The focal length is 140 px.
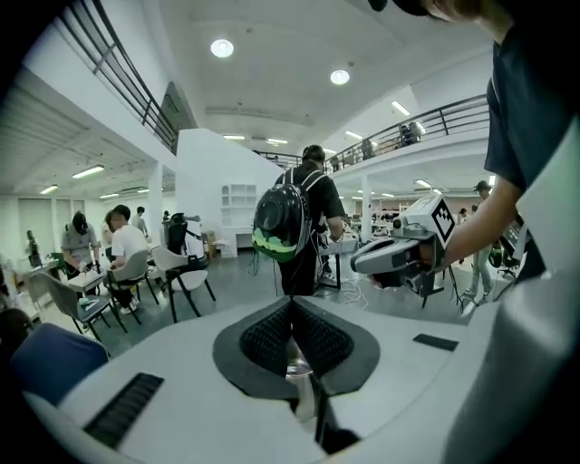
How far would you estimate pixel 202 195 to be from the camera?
11.702 ft

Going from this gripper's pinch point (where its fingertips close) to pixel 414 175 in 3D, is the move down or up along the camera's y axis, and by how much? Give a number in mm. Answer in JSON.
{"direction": "up", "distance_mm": 1865}

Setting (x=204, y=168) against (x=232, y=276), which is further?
(x=204, y=168)

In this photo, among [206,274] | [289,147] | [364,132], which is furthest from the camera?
[289,147]

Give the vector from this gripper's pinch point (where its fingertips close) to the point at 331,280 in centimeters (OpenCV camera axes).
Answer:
(69.4, 88.5, 220.7)

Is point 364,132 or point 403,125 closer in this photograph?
point 403,125

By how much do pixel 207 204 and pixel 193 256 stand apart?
8.667ft

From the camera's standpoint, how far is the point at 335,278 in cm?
237.3

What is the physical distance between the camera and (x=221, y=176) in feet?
12.226

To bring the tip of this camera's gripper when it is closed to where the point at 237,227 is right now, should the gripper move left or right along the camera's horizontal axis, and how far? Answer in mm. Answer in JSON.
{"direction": "left", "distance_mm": 1546}

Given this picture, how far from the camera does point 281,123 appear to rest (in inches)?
266.66

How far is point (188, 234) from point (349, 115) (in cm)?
819.6

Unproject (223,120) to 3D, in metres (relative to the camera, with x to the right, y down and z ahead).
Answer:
(-3.832, -6.007, 6.030)

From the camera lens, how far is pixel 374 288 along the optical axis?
1.959m

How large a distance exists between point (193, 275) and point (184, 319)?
55.0cm

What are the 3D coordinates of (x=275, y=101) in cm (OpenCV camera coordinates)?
(-75.3, -593.7, 505.8)

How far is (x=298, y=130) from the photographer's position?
7452 millimetres

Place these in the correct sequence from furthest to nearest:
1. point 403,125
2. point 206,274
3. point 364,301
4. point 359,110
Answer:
point 359,110 → point 403,125 → point 364,301 → point 206,274

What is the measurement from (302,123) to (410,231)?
888.7 centimetres

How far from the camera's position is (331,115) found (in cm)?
573.4

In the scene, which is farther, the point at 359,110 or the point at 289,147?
the point at 289,147

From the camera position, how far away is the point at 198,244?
2.666 meters

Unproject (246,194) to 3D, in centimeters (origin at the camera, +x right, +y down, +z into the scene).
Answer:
(-136.9, -103.2, 399.1)

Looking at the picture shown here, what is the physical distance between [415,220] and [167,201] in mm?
7990

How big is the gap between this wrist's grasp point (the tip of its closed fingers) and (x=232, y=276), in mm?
2726

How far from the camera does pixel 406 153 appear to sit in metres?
2.933

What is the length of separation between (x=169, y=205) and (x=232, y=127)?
565.1cm
